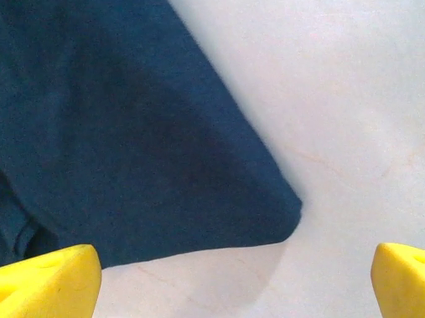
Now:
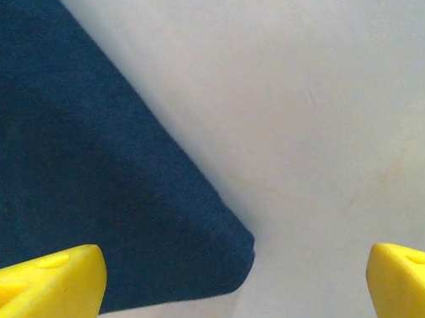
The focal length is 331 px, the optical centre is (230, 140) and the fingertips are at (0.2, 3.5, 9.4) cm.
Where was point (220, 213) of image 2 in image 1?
[277, 178]
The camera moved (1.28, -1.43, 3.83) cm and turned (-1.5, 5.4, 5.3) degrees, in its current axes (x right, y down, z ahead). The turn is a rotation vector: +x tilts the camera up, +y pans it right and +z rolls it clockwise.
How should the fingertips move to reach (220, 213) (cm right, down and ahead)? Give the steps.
In image 1: (277, 178)
Lens distortion: small
Corrected for the turn = (277, 178) rotated by (1.5, -5.4, -5.3) degrees = (248, 166)
Shift in y = 166 − 213 = -47 px
Pixels from centre = 166 − 140 = 26 px
Depth = (focal length × move down − pixels from centre × move ahead) / shift = (331 × (-1.43) − 26 × 3.83) / (-47) = (-473.33 − 99.58) / (-47) = -572.91 / (-47) = 12.2 cm
Right of the camera = (x − centre x) × depth / focal length = (220 − 230) × 12.2 / 331 = -0.4 cm
Down from the camera = (y − centre y) × depth / focal length = (213 − 140) × 12.2 / 331 = 2.7 cm
From the fingertips = (right, down, depth) − fingertips = (-0.4, 2.7, 12.2) − (0.2, 3.5, 9.4) = (-0.6, -0.8, 2.8) cm
Between the fingers? no
